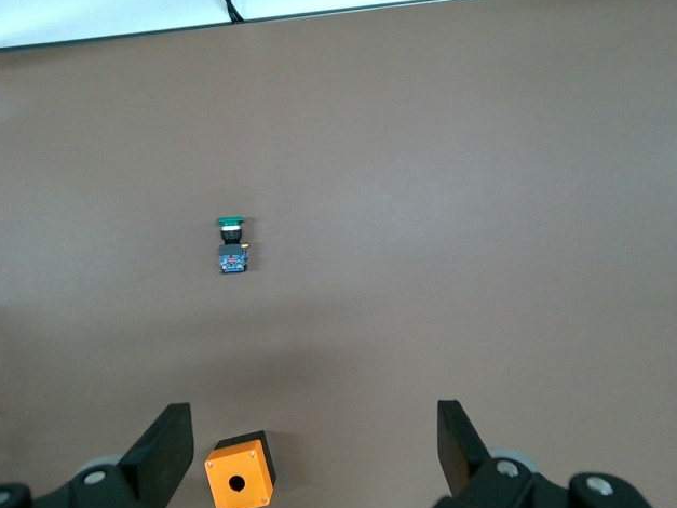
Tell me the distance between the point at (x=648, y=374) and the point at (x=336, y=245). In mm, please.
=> ~499mm.
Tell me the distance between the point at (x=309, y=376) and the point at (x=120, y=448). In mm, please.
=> ~306mm.
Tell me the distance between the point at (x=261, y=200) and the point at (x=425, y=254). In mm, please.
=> ~253mm.
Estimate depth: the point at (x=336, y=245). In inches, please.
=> ~24.2in.
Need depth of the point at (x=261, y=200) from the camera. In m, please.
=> ~0.615m.
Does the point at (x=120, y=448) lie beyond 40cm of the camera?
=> Yes.
